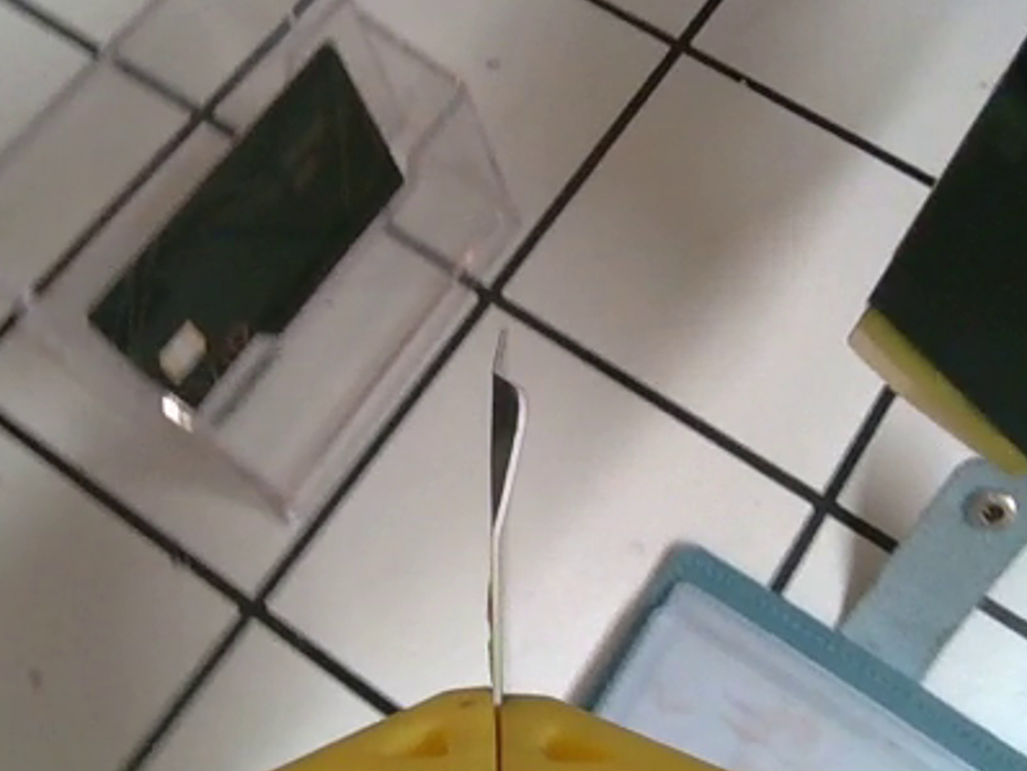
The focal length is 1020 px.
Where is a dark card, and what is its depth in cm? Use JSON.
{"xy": [308, 179], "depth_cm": 23.7}
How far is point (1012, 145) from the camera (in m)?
0.110
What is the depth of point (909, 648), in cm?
23.6
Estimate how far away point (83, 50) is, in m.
0.300
